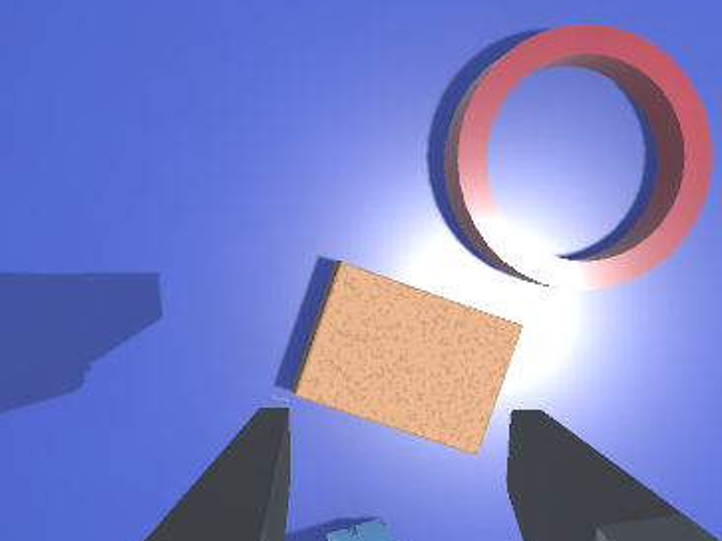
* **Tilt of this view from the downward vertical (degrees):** 7
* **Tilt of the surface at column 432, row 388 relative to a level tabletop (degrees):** 0
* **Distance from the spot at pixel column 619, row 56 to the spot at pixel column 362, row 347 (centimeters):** 14.2
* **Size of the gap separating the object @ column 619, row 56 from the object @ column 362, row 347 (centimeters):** 1.7
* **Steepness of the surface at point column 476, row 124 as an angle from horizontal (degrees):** 1
